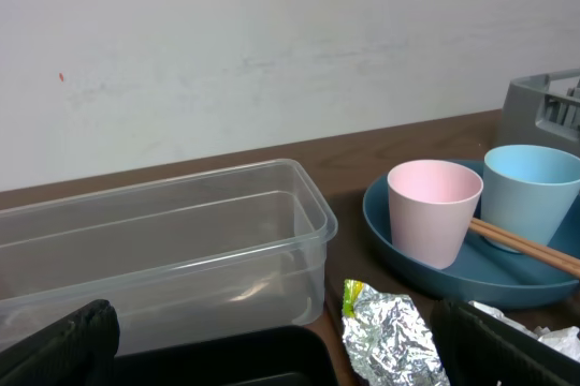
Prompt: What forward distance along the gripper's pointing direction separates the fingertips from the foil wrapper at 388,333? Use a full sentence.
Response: The forward offset of the foil wrapper at 388,333 from the gripper's fingertips along the approach axis is 10.3 centimeters.

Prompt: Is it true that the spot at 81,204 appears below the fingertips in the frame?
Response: No.

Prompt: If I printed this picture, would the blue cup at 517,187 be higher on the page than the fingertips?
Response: Yes.

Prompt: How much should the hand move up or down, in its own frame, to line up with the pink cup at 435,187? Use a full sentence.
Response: The up/down move of the end effector in its own frame that lines it up with the pink cup at 435,187 is 6.3 centimeters down.

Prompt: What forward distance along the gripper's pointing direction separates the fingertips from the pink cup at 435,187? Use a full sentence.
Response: The forward offset of the pink cup at 435,187 from the gripper's fingertips along the approach axis is 21.8 centimeters.

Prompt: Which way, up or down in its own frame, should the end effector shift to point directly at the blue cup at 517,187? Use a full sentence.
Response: For pointing at the blue cup at 517,187, the required vertical shift in the gripper frame is down.

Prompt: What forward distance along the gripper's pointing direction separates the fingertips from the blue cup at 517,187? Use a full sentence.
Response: The forward offset of the blue cup at 517,187 from the gripper's fingertips along the approach axis is 18.7 centimeters.

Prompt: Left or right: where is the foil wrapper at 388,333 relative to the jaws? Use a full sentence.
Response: To center on the foil wrapper at 388,333, the arm must translate right.

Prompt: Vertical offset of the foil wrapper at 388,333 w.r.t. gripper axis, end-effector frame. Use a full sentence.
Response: The vertical component of the foil wrapper at 388,333's offset from the gripper axis, in the wrist image, is 12.2 centimeters down.

